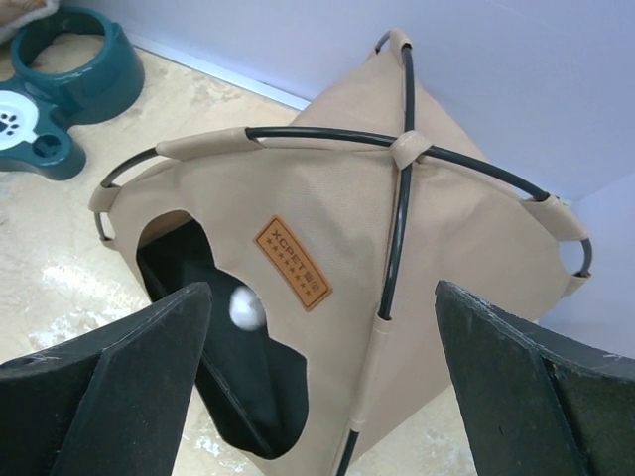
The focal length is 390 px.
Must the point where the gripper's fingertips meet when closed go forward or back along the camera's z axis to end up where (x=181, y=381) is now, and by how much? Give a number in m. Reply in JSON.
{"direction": "back", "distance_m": 0.031}

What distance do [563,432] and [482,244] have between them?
0.675 feet

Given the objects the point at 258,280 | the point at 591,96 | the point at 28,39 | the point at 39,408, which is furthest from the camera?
the point at 28,39

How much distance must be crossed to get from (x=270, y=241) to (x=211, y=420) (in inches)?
12.04

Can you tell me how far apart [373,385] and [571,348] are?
0.15 metres

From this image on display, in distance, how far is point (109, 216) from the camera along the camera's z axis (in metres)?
0.38

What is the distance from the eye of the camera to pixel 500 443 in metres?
0.09

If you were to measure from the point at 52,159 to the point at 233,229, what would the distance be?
1.222 feet

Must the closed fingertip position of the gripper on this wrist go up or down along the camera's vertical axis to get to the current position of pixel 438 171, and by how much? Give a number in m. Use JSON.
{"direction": "up", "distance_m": 0.059}

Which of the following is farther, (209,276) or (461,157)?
(209,276)

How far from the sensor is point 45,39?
0.56m

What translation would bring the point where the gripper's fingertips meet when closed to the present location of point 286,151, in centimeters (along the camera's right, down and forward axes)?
(-2.2, -7.3, 8.4)

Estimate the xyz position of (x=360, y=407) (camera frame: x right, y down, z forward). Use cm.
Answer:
(2.0, 9.1, 21.8)

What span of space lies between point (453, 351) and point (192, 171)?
0.21m

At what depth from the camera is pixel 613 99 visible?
0.45 meters

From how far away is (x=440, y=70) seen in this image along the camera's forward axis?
49.9cm

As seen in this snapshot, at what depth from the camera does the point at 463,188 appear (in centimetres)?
23.0

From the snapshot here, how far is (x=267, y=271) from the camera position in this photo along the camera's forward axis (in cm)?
28.0

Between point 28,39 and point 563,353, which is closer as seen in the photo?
point 563,353

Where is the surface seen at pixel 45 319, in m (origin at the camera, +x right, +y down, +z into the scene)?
(-0.342, 0.093, 0.471)

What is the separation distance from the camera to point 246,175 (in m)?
0.25

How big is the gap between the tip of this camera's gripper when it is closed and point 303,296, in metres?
0.12

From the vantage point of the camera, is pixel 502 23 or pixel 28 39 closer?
pixel 502 23

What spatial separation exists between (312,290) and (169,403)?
15.5cm

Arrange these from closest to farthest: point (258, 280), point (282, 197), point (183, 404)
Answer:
point (183, 404) < point (282, 197) < point (258, 280)

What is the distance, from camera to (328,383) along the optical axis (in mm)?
255

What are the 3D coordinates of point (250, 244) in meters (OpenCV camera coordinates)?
(-0.053, 0.000, 0.279)
